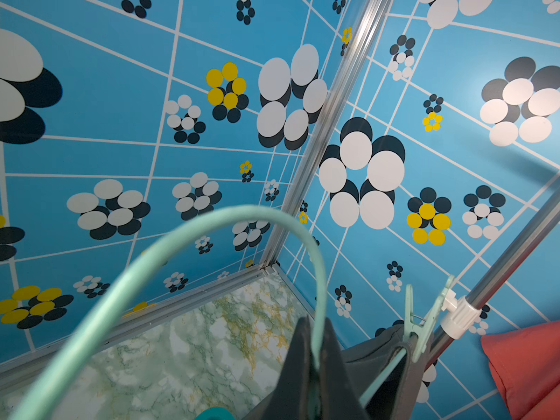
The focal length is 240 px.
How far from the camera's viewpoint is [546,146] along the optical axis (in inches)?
13.35

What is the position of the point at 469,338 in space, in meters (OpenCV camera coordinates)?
(0.396, 0.253, 0.457)

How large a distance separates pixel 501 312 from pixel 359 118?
1.595 feet

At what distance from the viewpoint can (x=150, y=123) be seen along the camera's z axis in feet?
1.267

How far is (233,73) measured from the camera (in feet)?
1.345

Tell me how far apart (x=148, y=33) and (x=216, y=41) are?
91 mm

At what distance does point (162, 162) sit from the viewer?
43.6 centimetres

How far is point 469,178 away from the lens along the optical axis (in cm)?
42.1

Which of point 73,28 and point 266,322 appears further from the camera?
point 266,322

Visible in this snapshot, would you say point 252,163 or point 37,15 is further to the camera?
point 252,163

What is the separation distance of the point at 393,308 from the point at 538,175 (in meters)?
0.391

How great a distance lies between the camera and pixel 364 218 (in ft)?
1.934

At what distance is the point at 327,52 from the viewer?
498mm

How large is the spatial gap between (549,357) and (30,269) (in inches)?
32.50

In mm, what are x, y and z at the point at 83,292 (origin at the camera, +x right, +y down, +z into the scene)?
(-362, 142, 500)

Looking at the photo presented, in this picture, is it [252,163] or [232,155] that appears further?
[252,163]

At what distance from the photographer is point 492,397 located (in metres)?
0.440
